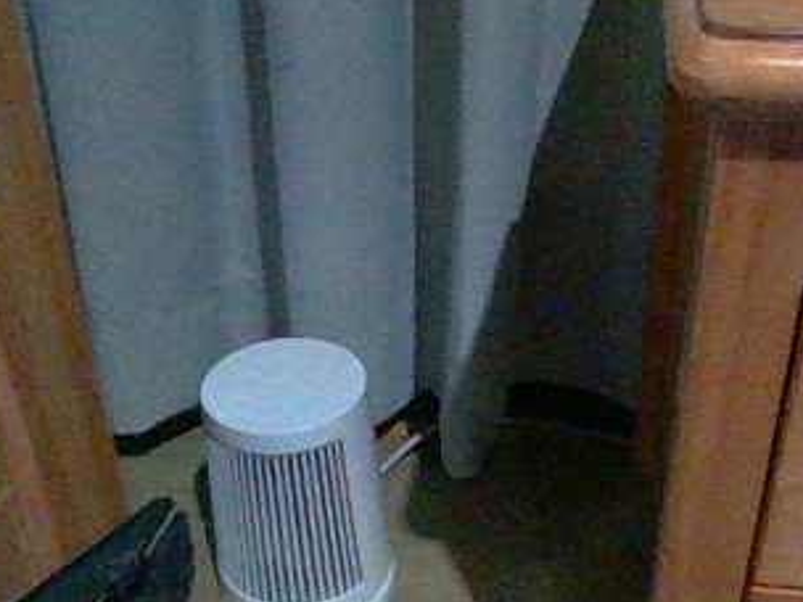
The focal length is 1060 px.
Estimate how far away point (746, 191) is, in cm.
36.0
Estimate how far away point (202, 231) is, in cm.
85.8
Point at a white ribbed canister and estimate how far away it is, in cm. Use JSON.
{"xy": [297, 495], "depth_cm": 72.4}
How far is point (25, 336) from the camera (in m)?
0.378
